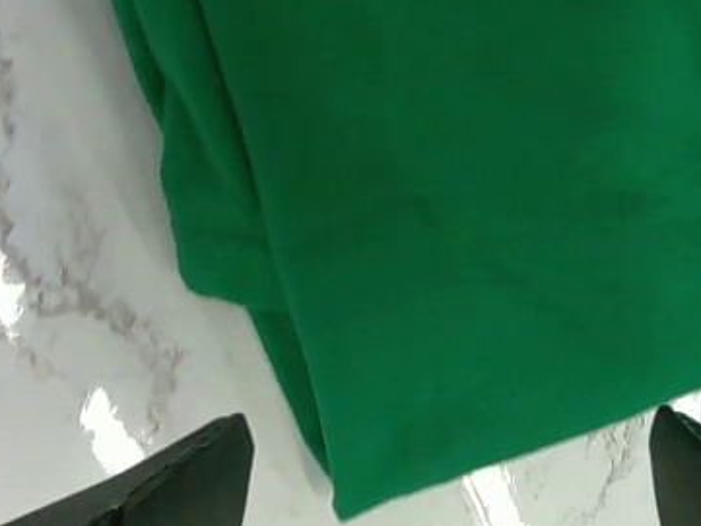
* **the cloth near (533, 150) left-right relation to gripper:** right
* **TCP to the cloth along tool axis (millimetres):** 70
